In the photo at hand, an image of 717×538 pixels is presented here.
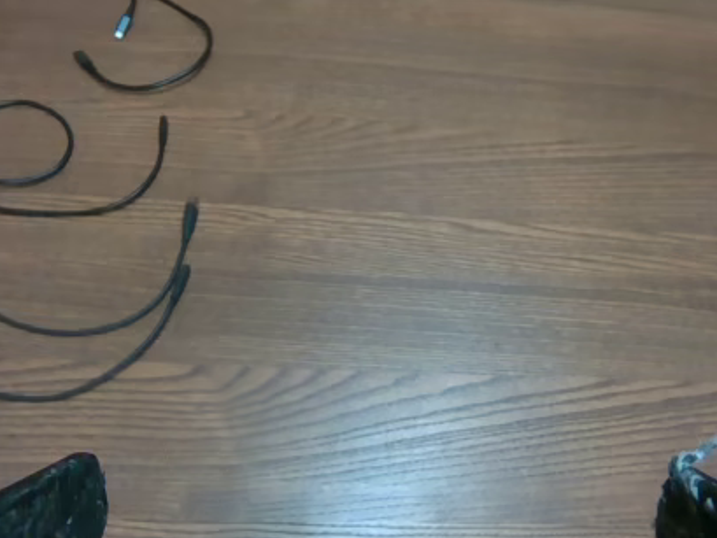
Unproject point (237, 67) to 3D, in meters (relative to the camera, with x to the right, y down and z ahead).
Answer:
(-0.132, -0.221, 0.641)

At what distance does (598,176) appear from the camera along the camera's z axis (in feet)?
2.007

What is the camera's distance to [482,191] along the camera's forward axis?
586 millimetres

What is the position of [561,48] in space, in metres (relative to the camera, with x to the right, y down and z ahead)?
(0.258, -0.279, 0.713)

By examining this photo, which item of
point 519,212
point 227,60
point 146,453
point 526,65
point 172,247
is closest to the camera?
point 146,453

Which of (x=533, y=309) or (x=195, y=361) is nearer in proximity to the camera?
(x=195, y=361)

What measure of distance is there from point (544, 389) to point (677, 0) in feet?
2.022

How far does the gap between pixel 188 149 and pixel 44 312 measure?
0.204 meters

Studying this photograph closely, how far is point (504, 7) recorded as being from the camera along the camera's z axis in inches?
29.20

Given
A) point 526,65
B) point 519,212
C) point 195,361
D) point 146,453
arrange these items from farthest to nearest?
point 526,65 → point 519,212 → point 195,361 → point 146,453

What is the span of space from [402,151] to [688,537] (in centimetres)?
54.6

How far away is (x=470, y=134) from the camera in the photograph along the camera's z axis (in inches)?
24.60

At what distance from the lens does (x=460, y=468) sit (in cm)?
44.5

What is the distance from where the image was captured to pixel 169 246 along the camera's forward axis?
523 millimetres

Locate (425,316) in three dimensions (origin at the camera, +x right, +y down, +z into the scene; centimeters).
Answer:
(6.0, 4.3, 51.0)

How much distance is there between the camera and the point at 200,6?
0.686 meters

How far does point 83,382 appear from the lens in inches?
17.92

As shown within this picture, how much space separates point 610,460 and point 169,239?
1.412 ft

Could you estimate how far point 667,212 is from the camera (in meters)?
0.595

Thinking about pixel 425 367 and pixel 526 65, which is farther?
pixel 526 65

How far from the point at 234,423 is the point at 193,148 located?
0.927ft

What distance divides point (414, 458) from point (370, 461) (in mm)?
35

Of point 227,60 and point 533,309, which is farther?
point 227,60
